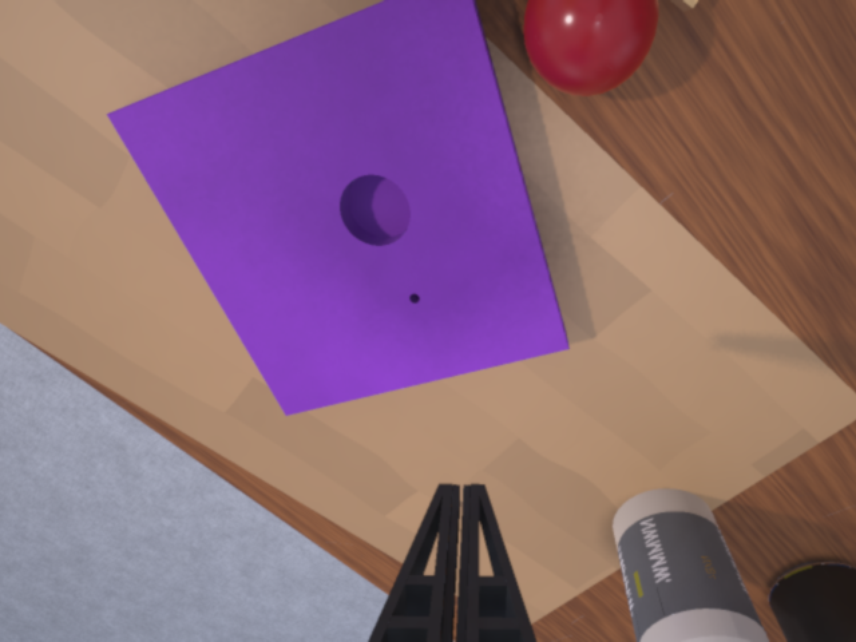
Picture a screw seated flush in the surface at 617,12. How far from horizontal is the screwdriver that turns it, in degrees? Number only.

76

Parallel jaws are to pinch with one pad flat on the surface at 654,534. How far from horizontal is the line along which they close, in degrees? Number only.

0

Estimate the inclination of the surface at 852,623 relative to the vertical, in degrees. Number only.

0

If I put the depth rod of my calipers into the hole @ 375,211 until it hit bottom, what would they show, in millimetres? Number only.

11

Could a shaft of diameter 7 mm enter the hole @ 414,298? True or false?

False.

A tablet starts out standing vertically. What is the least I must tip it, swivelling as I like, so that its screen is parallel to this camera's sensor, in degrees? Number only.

62

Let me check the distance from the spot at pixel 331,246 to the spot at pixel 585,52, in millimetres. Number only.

112

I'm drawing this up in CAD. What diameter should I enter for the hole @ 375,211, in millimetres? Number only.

27

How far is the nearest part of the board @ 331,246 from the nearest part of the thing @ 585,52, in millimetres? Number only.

12

